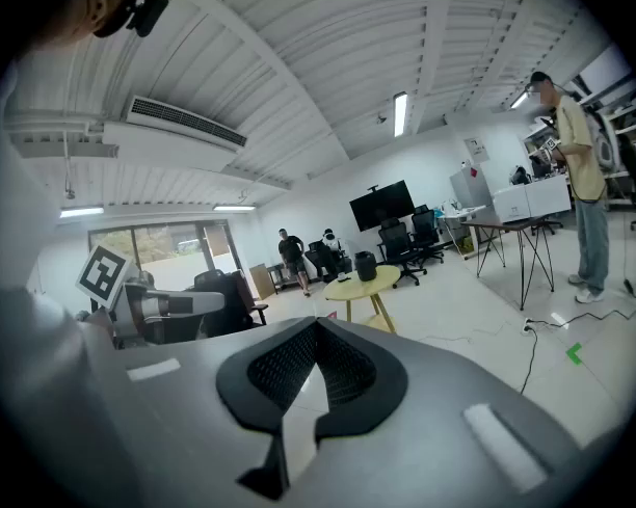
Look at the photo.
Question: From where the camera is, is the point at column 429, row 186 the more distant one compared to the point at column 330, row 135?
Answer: Yep.

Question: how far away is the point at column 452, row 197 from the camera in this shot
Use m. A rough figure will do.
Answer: Around 2.7 meters.

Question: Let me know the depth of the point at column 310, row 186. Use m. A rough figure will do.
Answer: Around 4.0 meters.

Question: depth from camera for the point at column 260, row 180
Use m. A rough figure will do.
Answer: Around 3.3 meters.

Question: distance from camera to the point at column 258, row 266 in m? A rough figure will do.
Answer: Around 4.6 meters.

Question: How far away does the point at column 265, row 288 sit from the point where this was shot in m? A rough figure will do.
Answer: Around 4.6 meters.

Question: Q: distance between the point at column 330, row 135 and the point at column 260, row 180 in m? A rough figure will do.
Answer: Around 1.8 meters.

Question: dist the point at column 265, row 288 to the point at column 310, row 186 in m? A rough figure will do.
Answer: Around 3.2 meters.

